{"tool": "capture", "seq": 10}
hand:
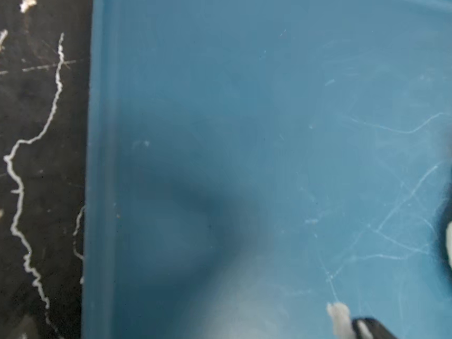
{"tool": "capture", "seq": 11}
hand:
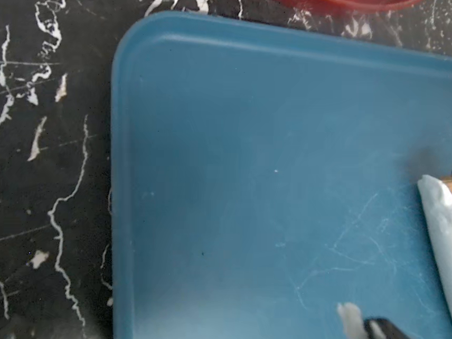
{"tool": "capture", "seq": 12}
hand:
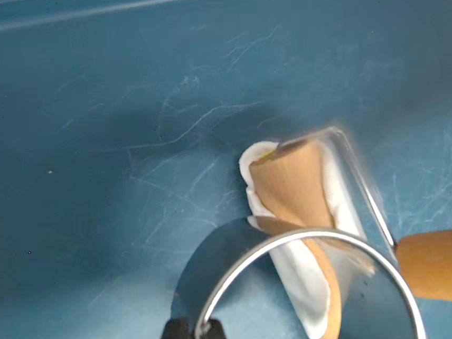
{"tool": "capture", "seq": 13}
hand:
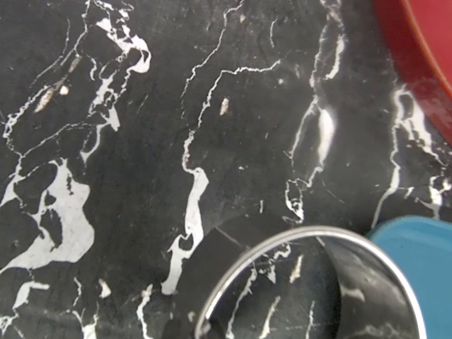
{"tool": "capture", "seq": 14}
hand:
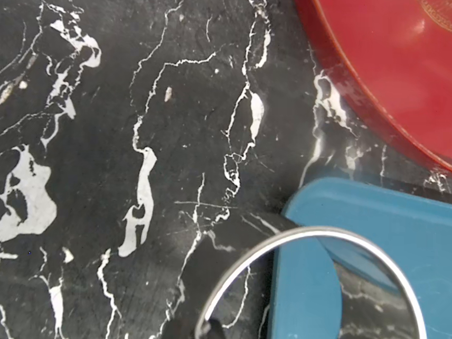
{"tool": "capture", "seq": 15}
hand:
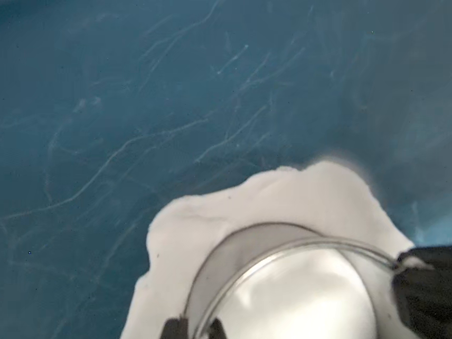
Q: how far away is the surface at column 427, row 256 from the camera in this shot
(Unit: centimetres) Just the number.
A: 9
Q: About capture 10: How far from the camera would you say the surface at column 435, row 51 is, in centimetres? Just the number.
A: 18
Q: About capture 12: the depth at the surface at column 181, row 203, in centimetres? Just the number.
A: 17
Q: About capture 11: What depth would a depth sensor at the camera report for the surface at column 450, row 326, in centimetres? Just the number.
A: 24
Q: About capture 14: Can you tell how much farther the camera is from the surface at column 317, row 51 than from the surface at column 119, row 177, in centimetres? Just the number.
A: 5
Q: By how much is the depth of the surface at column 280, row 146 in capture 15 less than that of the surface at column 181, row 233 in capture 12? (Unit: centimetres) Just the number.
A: 6
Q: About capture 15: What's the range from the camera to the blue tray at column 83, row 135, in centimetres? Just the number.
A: 10
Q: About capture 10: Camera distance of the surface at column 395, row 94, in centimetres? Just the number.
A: 17
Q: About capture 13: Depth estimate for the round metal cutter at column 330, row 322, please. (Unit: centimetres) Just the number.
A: 17
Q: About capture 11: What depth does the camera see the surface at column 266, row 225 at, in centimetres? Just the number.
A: 19
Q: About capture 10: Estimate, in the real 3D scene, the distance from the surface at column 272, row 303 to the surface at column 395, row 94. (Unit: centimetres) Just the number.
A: 11
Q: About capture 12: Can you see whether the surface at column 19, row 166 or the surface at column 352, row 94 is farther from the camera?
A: surface at column 352, row 94
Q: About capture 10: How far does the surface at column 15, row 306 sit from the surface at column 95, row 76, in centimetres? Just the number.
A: 7
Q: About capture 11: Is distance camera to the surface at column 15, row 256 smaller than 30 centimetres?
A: yes
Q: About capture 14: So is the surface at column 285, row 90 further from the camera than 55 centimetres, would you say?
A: no
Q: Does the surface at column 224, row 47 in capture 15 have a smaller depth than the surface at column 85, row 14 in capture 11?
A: yes
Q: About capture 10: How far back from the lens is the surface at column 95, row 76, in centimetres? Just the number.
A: 10
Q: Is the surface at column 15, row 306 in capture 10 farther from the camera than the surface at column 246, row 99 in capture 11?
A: no
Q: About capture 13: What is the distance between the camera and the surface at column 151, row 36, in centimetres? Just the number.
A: 16
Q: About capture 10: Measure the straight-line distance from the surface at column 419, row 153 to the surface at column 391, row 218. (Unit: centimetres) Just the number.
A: 3
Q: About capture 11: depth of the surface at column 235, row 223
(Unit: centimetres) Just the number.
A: 18
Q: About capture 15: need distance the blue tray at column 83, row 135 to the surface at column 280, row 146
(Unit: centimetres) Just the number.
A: 6
